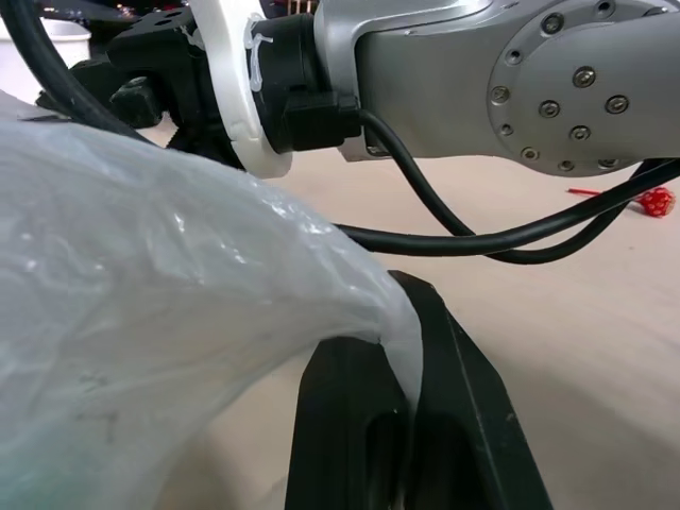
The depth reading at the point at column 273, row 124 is 133 millimeters.
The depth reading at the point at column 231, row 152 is 139 millimeters.
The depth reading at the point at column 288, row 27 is 129 millimeters.
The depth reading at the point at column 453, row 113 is 136 millimeters.
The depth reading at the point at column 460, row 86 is 130 millimeters.
